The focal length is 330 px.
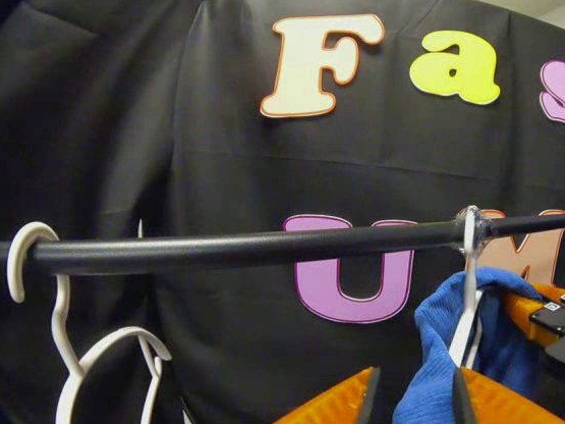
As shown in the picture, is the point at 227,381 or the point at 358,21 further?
the point at 227,381

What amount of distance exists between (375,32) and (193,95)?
0.440 meters

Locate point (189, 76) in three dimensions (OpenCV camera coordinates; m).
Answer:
(-0.256, -0.353, 0.712)

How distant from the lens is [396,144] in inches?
24.91

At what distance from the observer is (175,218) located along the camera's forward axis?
0.722 m

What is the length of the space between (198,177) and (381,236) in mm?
611

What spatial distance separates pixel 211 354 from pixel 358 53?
33.31 inches

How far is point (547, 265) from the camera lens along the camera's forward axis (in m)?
0.597

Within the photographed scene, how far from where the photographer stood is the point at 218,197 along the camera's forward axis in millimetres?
706

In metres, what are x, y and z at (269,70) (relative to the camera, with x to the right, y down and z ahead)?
(-0.056, -0.347, 0.668)

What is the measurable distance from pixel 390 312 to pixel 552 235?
0.466 meters

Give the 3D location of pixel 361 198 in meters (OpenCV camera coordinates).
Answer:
(0.162, -0.032, 0.651)

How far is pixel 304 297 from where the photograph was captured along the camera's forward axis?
0.678 m

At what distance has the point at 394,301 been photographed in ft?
2.107

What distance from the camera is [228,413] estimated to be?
2.455 feet

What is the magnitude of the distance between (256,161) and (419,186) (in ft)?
1.157

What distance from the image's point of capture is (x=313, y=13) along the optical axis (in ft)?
2.115

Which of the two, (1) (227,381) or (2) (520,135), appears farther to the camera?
(1) (227,381)

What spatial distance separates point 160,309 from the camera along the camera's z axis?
729mm

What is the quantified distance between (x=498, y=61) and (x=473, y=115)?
19.2 cm
